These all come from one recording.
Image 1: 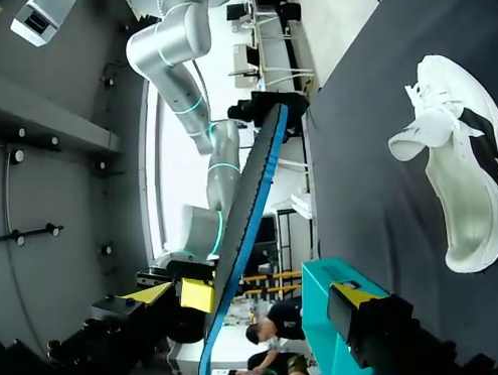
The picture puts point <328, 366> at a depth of 1.5 ft.
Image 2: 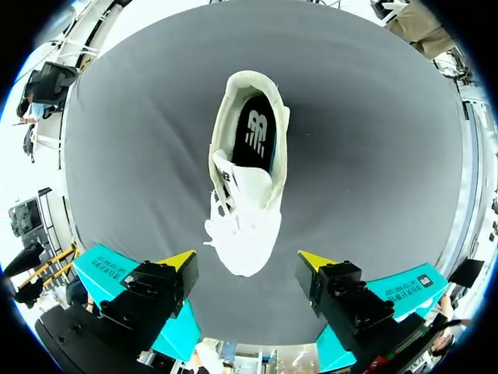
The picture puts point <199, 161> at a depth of 0.9 ft.
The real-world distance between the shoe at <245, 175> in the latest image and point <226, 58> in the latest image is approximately 0.8 ft.
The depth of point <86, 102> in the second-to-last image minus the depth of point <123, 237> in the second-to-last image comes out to -2.0 ft.
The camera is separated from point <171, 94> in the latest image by 0.8 ft.
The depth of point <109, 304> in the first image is 0.2 ft.
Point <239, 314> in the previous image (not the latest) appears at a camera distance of 10.4 ft.
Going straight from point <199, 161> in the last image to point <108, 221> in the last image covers 1.1 ft.
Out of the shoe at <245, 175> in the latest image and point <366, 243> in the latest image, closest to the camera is the shoe at <245, 175> in the latest image.
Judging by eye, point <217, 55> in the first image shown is 11.2 ft from the camera.
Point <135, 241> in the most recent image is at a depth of 1.1 ft.
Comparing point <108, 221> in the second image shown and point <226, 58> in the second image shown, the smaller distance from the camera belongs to point <226, 58> in the second image shown.
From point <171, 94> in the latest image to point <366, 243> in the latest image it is 1.5 ft.
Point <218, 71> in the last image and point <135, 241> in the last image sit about 1.4 ft from each other.
